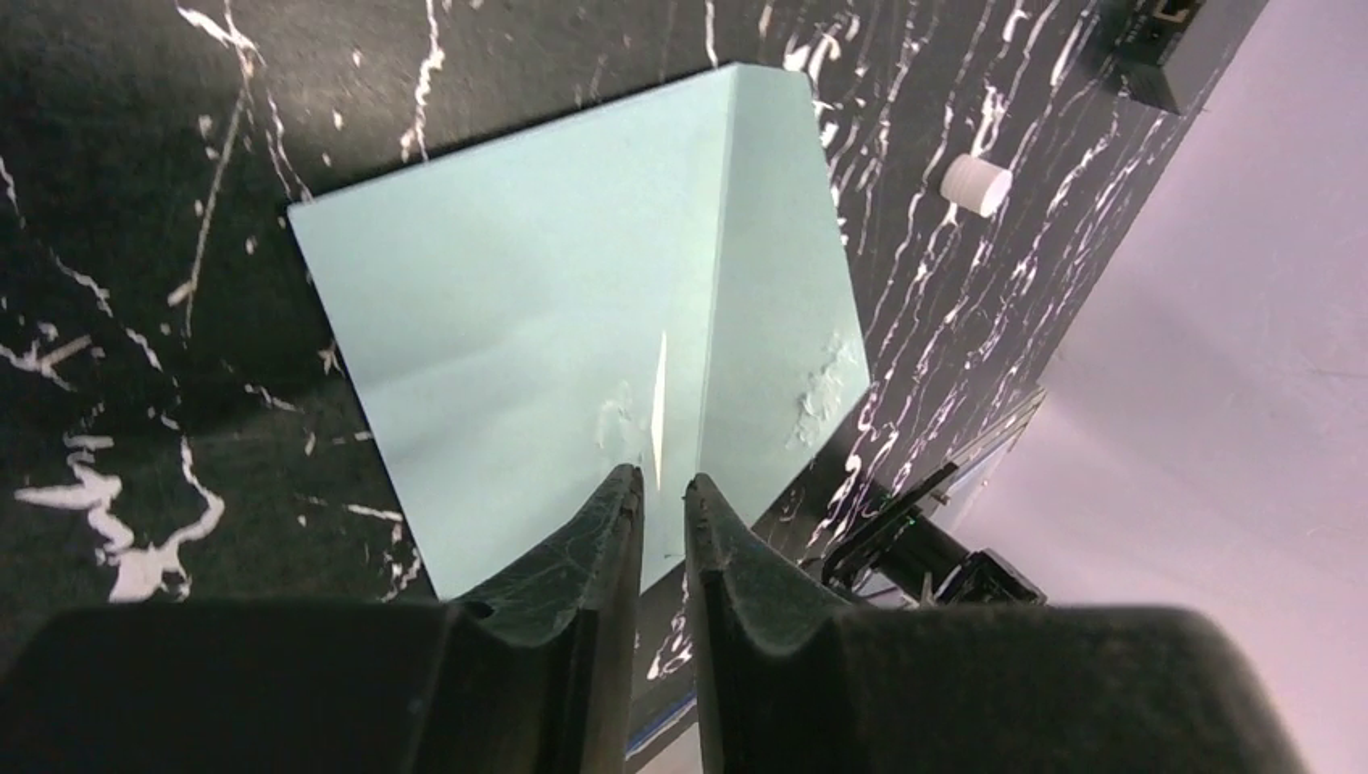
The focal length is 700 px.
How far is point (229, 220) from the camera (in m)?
0.113
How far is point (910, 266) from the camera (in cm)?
32.0
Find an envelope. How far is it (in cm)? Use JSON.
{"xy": [581, 281], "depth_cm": 17.6}
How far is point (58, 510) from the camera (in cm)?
12.0
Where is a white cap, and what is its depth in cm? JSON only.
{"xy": [976, 184], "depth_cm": 28.3}
